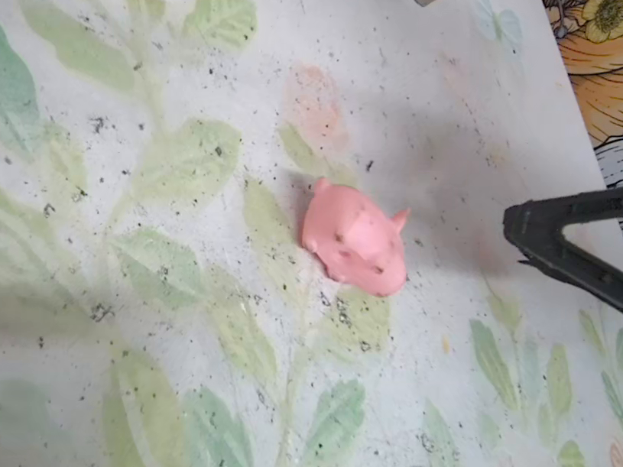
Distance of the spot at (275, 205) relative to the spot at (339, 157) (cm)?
5.8 centimetres

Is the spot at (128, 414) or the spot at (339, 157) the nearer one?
the spot at (128, 414)

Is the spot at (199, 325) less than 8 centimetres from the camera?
no

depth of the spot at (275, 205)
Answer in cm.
21.6 centimetres

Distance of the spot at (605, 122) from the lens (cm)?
70.1 centimetres

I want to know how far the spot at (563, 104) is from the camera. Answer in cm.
58.3 centimetres

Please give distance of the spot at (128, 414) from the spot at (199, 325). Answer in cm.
3.7 centimetres

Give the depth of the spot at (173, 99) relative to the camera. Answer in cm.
18.6 centimetres

